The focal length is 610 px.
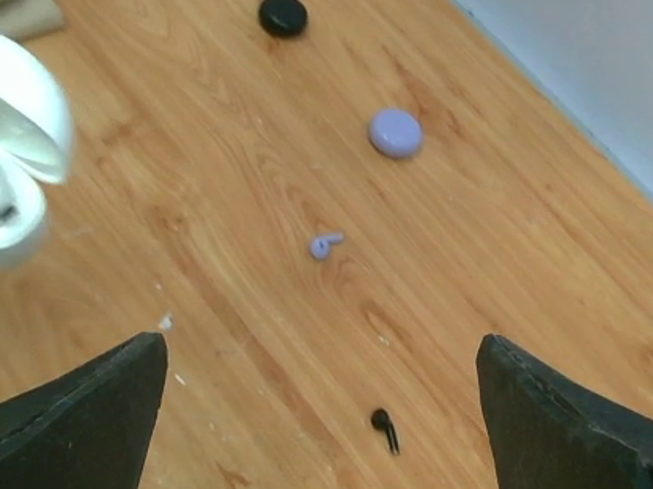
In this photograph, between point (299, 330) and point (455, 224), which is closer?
point (299, 330)

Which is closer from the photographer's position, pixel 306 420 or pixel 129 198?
pixel 306 420

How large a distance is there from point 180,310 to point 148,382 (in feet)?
0.983

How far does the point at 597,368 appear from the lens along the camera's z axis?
500 millimetres

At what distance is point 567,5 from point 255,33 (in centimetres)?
32.8

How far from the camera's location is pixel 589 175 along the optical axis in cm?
62.2

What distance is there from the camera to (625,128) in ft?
2.135

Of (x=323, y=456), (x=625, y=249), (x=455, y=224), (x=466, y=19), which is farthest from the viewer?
(x=466, y=19)

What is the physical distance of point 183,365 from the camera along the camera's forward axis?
0.413 m

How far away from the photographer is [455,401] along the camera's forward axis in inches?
17.73

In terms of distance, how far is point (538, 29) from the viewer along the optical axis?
2.231 feet

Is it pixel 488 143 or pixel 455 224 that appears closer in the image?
pixel 455 224

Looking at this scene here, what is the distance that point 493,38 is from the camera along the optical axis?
72.3 centimetres

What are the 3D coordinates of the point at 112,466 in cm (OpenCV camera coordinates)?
(-4.1, 4.3, 11.8)

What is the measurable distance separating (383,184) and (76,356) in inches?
11.23

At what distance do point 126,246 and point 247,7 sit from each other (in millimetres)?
297

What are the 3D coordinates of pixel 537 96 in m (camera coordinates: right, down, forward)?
(0.230, -0.161, 0.665)

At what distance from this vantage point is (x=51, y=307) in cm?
41.0

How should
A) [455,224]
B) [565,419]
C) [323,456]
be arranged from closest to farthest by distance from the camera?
[565,419]
[323,456]
[455,224]

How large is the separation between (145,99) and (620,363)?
1.511 feet

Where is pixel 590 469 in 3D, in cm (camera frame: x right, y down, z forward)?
(3.7, 3.1, 8.2)

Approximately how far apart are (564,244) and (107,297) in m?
0.398

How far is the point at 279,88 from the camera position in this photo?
22.35 inches
